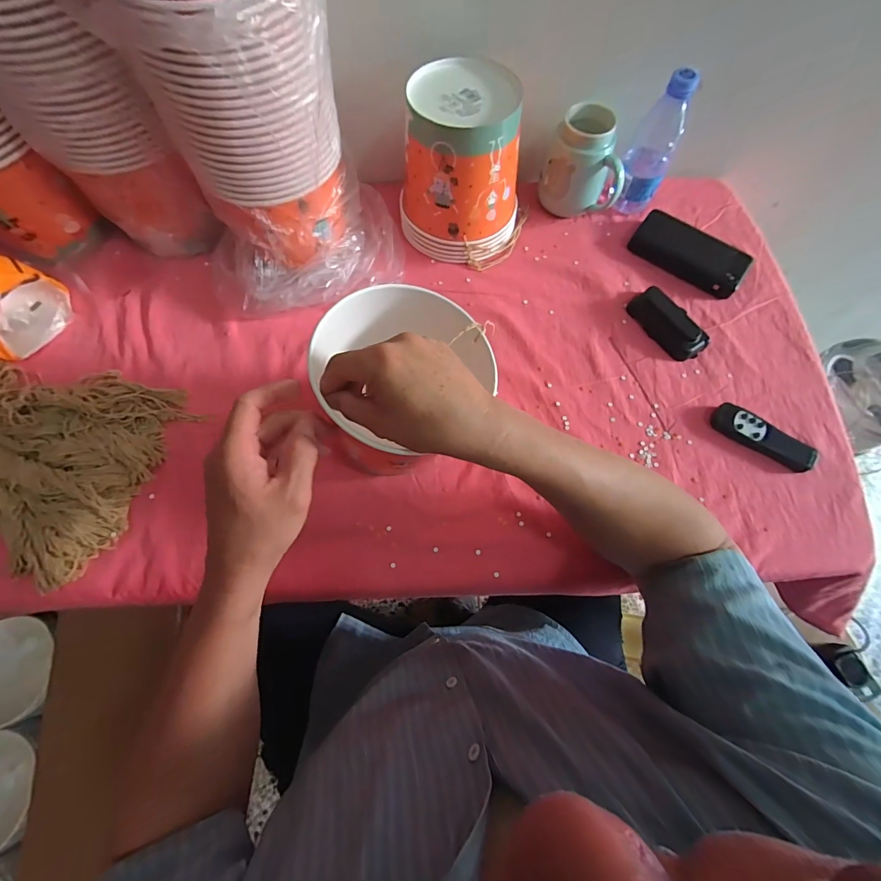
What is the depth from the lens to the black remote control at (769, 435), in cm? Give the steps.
Opposite edges: (712, 410), (815, 463)
Actual size across the view ≈ 13.7 cm
Apparent size = √((815 - 712)² + (463 - 410)²) = 116 px
Focal length ≈ 400 px
Depth = focal length × actual size / apparent size = 400 × 13.7 / 116 = 47.2 cm
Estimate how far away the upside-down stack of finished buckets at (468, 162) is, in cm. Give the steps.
Opposite edges: (466, 57), (455, 263)
Actual size across the view ≈ 26.6 cm
Apparent size = √((466 - 455)² + (263 - 57)²) = 206 px
Depth = focal length × actual size / apparent size = 400 × 26.6 / 206 = 51.7 cm
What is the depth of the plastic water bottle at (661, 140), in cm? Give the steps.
Opposite edges: (693, 68), (620, 213)
Actual size across the view ≈ 21.7 cm
Apparent size = √((693 - 620)² + (213 - 68)²) = 162 px
Depth = focal length × actual size / apparent size = 400 × 21.7 / 162 = 53.6 cm
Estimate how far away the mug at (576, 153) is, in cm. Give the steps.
Opposite edges: (579, 102), (579, 216)
Actual size across the view ≈ 15.7 cm
Apparent size = 216 - 102 = 114 px
Depth = focal length × actual size / apparent size = 400 × 15.7 / 114 = 55.1 cm
